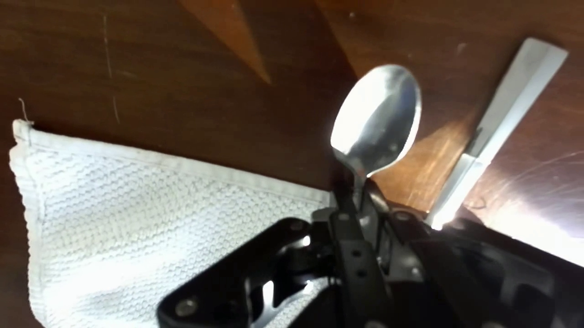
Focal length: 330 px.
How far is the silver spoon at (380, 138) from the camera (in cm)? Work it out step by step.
Physical span ≈ 3.4 cm
Opposite edges: (341, 106), (402, 156)
Apparent span = √((402 - 341)² + (156 - 106)²) = 79 px
Depth = focal length × physical span / apparent span = 330 × 3.4 / 79 = 14.2 cm
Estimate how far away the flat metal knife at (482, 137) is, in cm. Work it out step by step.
Physical span ≈ 9.3 cm
Opposite edges: (428, 216), (549, 43)
Apparent span = √((549 - 428)² + (216 - 43)²) = 211 px
Depth = focal length × physical span / apparent span = 330 × 9.3 / 211 = 14.5 cm
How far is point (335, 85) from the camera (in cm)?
14.4
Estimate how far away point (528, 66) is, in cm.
13.3
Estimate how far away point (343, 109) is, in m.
0.144
